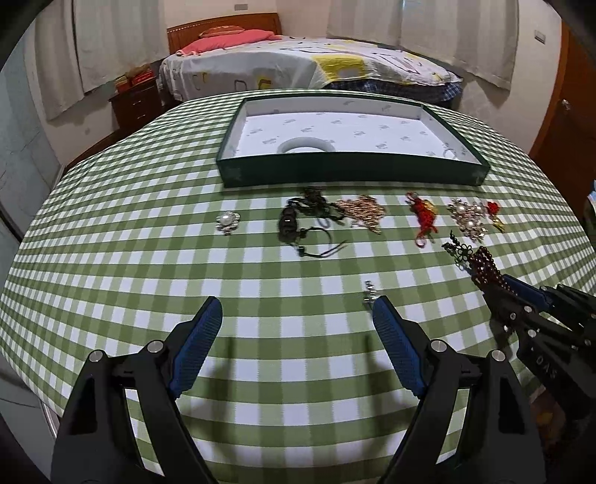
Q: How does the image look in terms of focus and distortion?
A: Fairly clear, with strong wide-angle distortion.
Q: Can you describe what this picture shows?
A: Robot grippers reach over a green and white checked tablecloth where small pieces of jewelry lie in front of a shallow box holding a pale ring, with a bed in the background.
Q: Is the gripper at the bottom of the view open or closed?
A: It is open, with a wide gap between its two fingers.
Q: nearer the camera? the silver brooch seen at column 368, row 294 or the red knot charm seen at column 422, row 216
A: In the comparison between the silver brooch seen at column 368, row 294 and the red knot charm seen at column 422, row 216, the closer to the camera is the silver brooch.
